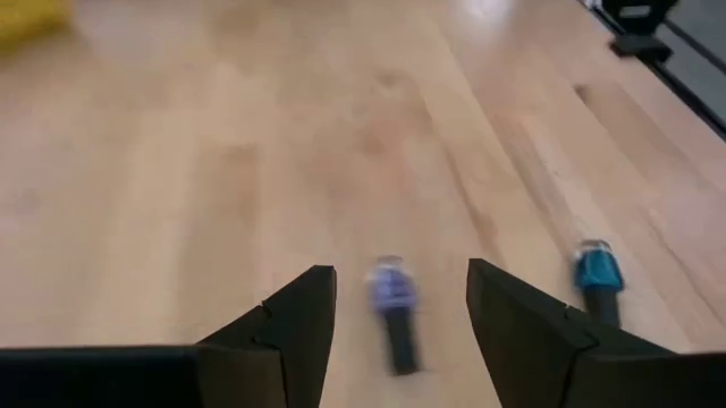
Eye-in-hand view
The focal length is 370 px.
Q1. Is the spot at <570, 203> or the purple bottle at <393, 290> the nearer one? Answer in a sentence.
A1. In the comparison between the spot at <570, 203> and the purple bottle at <393, 290>, the closer to the camera is the purple bottle at <393, 290>.

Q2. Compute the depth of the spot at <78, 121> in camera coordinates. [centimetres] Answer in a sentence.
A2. The spot at <78, 121> lies at roughly 29.2 centimetres from the camera.

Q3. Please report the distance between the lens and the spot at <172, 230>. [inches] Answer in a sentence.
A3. From the viewpoint of this photo, the spot at <172, 230> is 9.2 inches away.

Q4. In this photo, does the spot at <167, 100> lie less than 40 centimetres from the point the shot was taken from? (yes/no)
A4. Yes

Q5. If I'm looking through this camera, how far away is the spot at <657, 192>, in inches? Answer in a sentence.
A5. The spot at <657, 192> sits 10.4 inches from the camera.

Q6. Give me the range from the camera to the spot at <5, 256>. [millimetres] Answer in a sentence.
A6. The range from the camera to the spot at <5, 256> is 221 millimetres.

